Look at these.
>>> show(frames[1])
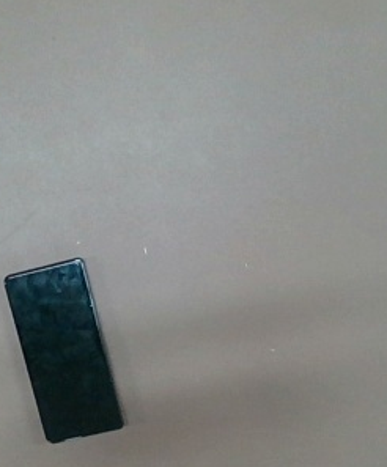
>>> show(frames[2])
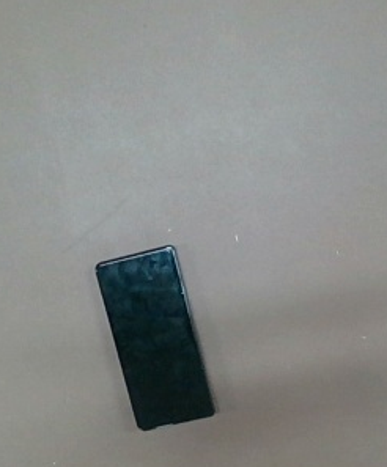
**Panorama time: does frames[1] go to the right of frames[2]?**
Yes.

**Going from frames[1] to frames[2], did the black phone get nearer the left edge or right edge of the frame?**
Right edge.

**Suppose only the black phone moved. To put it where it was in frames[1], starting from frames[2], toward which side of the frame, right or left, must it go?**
Left.

